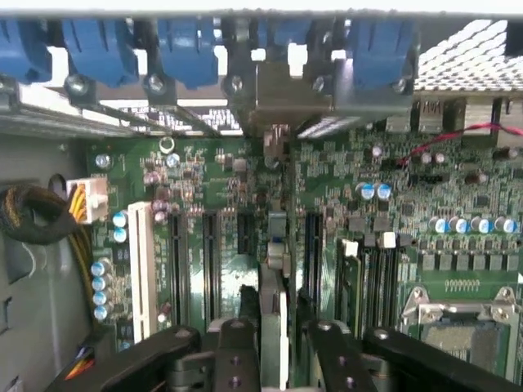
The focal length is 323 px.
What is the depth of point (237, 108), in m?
0.09
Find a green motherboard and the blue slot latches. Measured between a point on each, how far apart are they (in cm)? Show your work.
Green motherboard: at (204, 177), depth: about 19.2 cm
Blue slot latches: at (188, 50), depth: about 6.8 cm
Difference in the image plane: about 2.5 cm
Depth difference = 19.2 - 6.8 = 12.4 cm
Distance = sqrt(difference in the image plane^2 + depth difference^2) = sqrt(2.5^2 + 12.4^2) = 12.6 cm
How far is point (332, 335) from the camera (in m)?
0.10
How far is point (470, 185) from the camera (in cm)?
19.4
